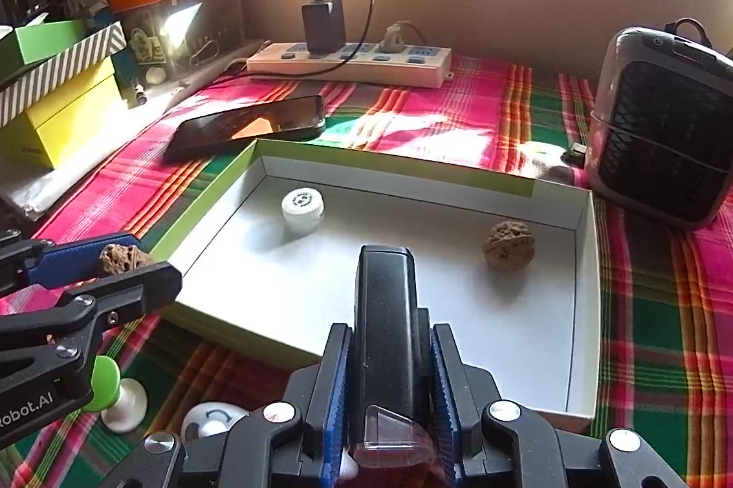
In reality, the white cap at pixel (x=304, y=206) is 0.026 metres wide.
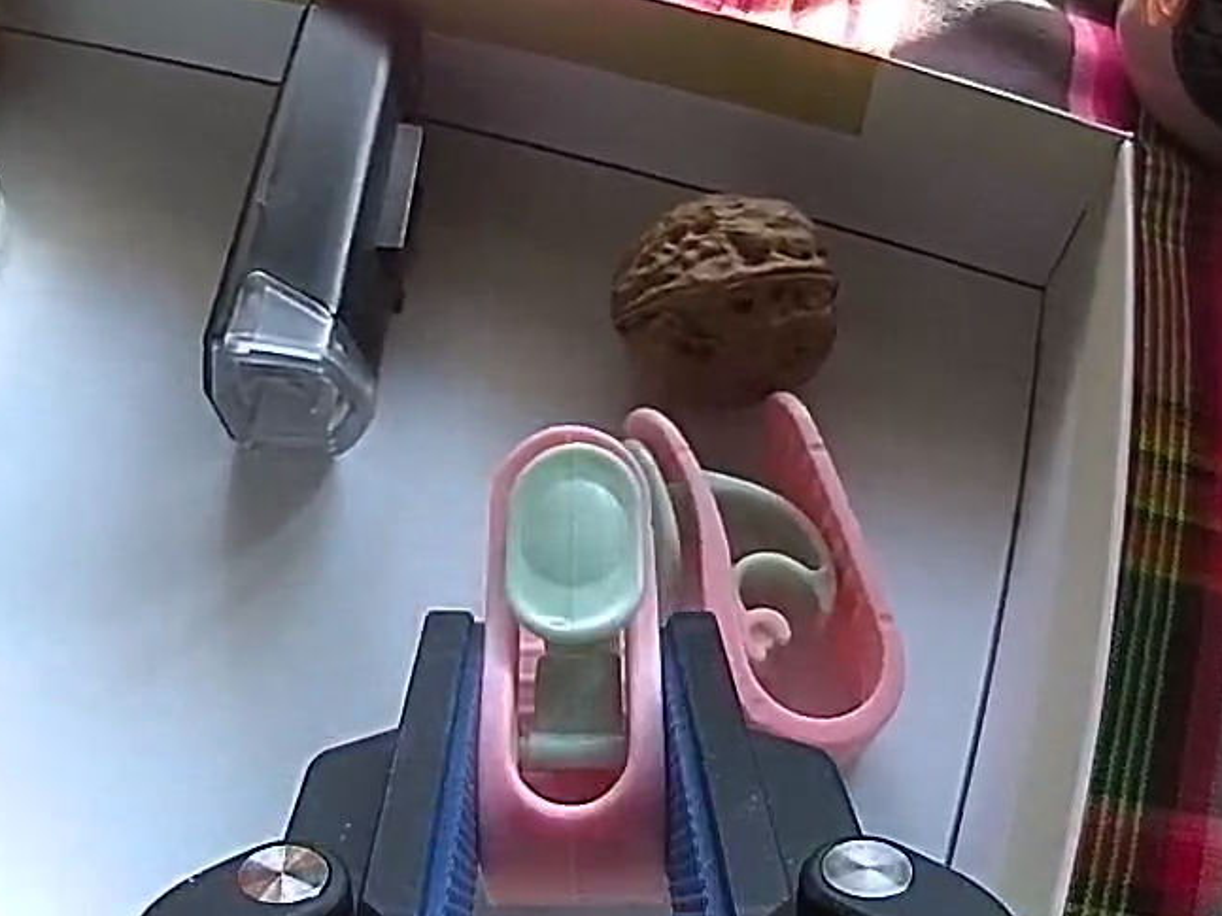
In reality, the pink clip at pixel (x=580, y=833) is 0.017 metres wide.
